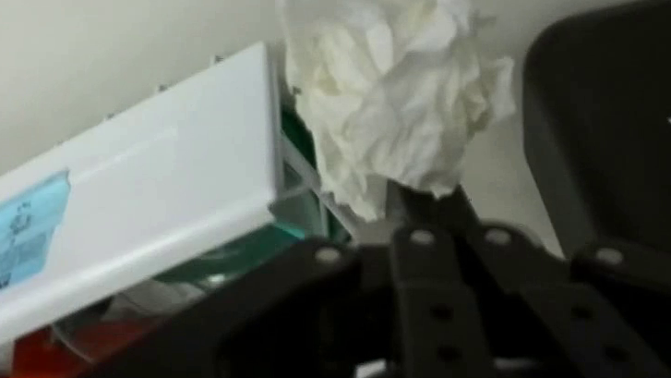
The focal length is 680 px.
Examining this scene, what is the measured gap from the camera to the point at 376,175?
15.1 centimetres

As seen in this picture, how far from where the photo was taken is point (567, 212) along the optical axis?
29.0 cm

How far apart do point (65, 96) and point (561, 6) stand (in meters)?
0.262

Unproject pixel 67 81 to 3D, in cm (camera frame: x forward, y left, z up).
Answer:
(34.2, 14.0, 5.6)

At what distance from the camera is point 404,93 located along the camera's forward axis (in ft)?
0.479

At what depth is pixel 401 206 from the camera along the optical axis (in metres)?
0.149

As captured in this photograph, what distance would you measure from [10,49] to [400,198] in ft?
0.842

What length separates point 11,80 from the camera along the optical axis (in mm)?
338

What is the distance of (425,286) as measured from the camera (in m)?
0.108

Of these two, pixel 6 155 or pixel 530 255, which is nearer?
pixel 530 255

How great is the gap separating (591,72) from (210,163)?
0.163 m

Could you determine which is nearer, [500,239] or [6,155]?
[500,239]

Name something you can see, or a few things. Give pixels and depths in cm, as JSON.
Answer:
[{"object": "crumpled paper", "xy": [390, 81], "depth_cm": 14.5}, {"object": "white side panel", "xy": [161, 169], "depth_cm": 25.9}, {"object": "bin", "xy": [614, 133], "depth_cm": 25.6}]

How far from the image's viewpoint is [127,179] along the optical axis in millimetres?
267

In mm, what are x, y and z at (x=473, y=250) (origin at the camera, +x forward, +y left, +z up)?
(128, -25, -11)

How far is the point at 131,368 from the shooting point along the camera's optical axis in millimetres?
93

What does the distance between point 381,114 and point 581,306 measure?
0.060 meters

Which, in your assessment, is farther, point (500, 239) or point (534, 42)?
point (534, 42)
